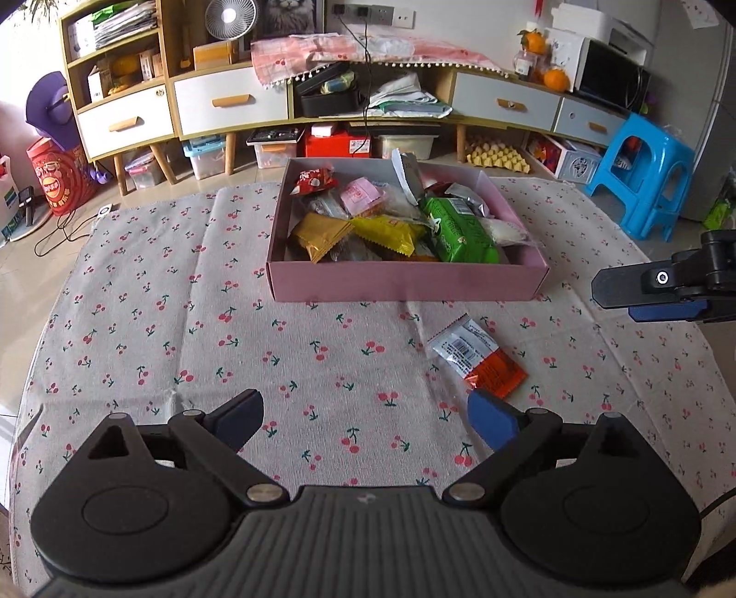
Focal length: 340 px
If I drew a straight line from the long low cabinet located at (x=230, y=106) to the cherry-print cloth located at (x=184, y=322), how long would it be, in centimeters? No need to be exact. About 93 centimeters apart.
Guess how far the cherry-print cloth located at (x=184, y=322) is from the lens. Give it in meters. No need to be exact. About 0.27 meters.
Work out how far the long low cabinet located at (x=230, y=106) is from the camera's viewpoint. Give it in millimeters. 873 millimeters, roughly.
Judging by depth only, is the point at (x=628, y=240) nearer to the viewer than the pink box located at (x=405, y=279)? No
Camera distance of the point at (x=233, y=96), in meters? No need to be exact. Somewhere near 0.85 meters.
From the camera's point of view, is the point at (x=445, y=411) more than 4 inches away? Yes
